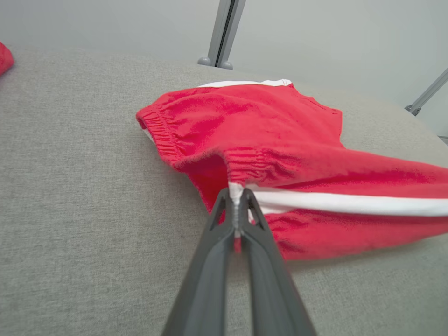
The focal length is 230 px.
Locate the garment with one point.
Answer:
[270,135]

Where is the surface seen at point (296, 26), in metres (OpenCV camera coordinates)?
(0.219, -0.425, 0.684)

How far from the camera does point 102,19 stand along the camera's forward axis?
0.59m

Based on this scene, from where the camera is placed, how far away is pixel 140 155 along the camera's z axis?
0.734 feet

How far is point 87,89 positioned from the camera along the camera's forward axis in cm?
27.3

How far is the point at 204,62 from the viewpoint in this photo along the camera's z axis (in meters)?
0.71

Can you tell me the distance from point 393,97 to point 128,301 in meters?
1.26

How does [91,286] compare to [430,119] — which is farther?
[430,119]

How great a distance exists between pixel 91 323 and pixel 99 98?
22.1 cm

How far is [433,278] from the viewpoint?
0.23 meters

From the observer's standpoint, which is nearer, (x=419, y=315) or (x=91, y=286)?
(x=91, y=286)

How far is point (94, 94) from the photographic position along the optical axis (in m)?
0.27

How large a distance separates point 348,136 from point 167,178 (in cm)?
29.6

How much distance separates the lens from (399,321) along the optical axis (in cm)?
18.8

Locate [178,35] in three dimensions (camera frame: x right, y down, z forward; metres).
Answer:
(-0.123, -0.363, 0.651)

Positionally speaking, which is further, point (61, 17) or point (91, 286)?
point (61, 17)

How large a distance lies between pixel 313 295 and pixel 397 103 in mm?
1203

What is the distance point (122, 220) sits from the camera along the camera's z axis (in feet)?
0.59
